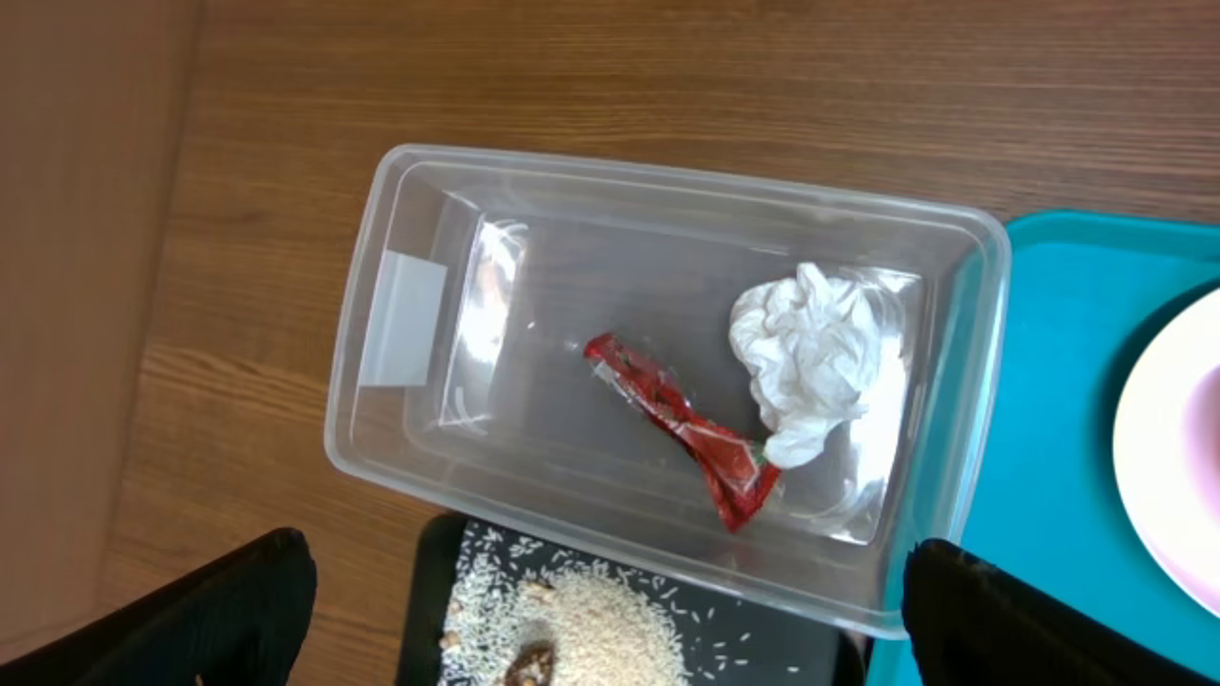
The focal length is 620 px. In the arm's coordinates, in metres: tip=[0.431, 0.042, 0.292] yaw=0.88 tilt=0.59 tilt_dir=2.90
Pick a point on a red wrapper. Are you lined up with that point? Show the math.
Red wrapper: at (738, 475)
Going straight down, the gripper lands at: (738, 437)
Error right in the image ≈ -0.001 m
Error up in the image ≈ -0.021 m
Image right, in the arm's axes = (cos(yaw), sin(yaw)) = (cos(0.88), sin(0.88)) = (0.637, 0.771)
Image up, in the arm's axes = (-sin(yaw), cos(yaw)) = (-0.771, 0.637)
Move = error right × image right + error up × image up = -0.001 × (0.637, 0.771) + (-0.021) × (-0.771, 0.637) = (0.016, -0.014) m
New position = tip + move = (0.431, 0.042) + (0.016, -0.014) = (0.447, 0.028) m
Distance to move = √(0.016² + (-0.014)²) = 0.021 m
Lined up (within 0.02 m)? 0.021 ≥ 0.02, so no
